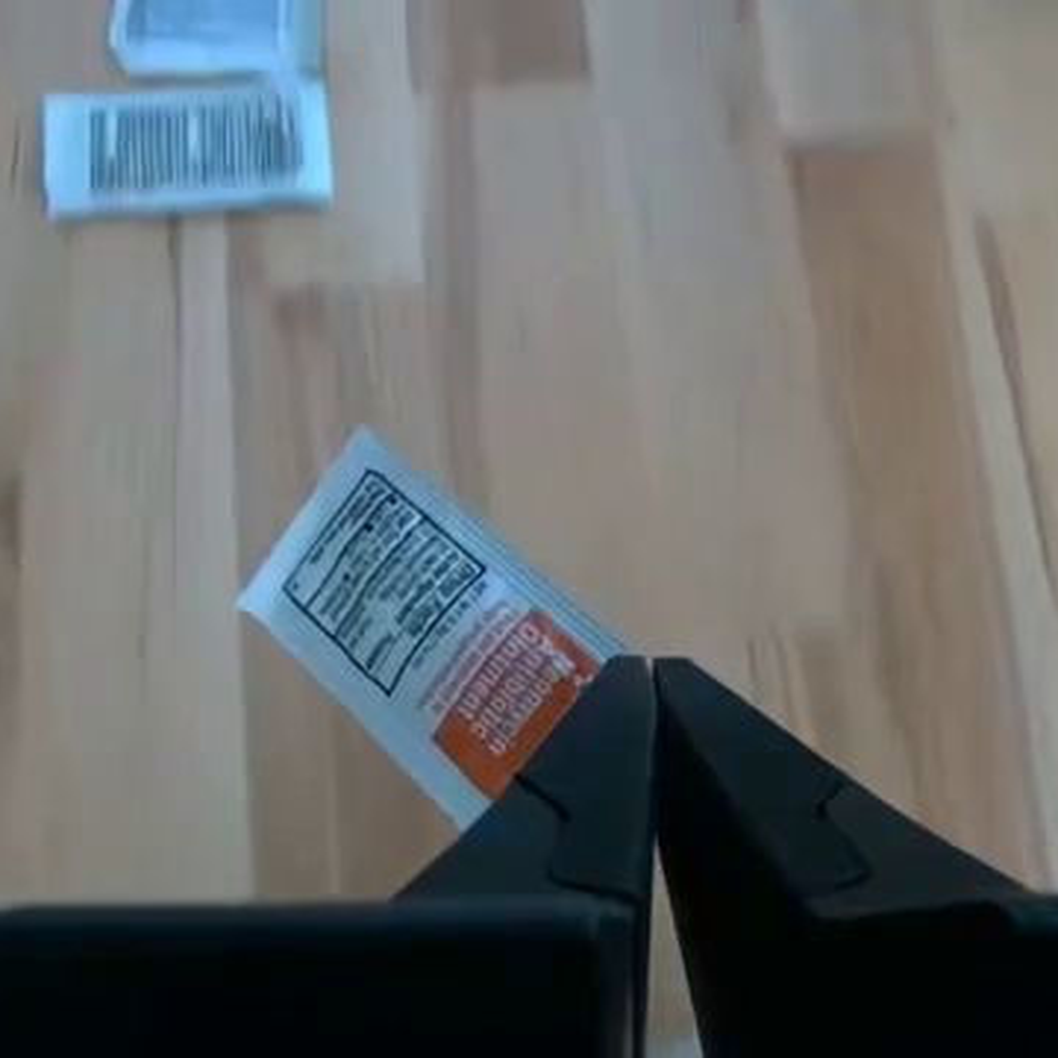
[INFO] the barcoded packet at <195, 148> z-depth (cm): 22.0
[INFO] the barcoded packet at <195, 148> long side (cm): 6.4
